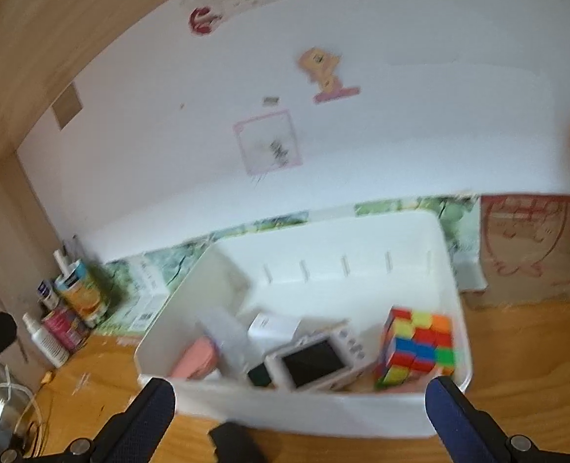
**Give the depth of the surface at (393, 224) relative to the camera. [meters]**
0.356 meters.

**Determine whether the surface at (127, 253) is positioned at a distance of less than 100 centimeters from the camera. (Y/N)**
Y.

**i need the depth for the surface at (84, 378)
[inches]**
16.2 inches.

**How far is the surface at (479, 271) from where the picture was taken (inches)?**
13.0 inches.

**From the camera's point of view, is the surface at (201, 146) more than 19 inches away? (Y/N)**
N.

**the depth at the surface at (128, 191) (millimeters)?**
451 millimeters.

